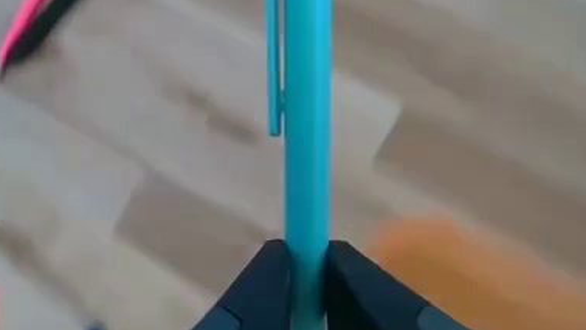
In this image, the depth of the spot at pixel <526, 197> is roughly 24.1 cm.
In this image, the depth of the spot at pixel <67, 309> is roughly 26.3 cm.
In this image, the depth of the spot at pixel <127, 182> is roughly 26.9 cm.
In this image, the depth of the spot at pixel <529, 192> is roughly 24.2 cm.
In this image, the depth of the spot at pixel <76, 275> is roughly 26.5 cm.
